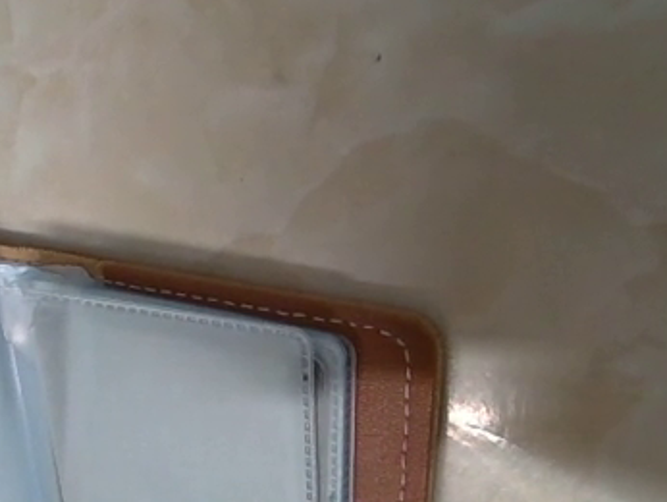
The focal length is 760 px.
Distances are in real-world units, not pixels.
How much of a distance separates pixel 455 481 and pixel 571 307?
33mm

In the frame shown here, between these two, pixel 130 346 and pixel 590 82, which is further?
pixel 130 346

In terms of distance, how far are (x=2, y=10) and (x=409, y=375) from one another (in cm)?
8.7

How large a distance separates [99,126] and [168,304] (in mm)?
31

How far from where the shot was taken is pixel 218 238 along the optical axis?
11.8cm

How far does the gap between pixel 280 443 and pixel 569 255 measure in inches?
2.01

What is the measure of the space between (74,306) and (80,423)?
0.02m

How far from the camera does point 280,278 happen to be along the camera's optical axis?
0.381ft

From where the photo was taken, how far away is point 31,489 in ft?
0.47

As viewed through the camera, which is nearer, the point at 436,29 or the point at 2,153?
the point at 436,29

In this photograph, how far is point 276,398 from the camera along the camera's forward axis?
0.11m

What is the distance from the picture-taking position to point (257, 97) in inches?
4.28

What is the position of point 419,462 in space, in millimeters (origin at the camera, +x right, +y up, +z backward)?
(13, -31, -112)

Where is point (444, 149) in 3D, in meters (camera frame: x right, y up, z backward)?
(0.014, 0.013, -0.100)

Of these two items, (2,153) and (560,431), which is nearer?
(560,431)

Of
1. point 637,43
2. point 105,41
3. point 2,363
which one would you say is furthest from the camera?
point 2,363

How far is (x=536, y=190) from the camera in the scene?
0.319ft

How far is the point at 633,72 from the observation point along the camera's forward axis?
90 mm

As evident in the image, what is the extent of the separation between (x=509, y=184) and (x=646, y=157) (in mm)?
16

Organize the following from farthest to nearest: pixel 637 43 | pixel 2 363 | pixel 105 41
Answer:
pixel 2 363 → pixel 105 41 → pixel 637 43

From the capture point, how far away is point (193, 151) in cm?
11.6

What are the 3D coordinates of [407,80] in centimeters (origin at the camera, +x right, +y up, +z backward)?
(0.9, 2.1, -10.0)

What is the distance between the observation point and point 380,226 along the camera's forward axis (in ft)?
0.35
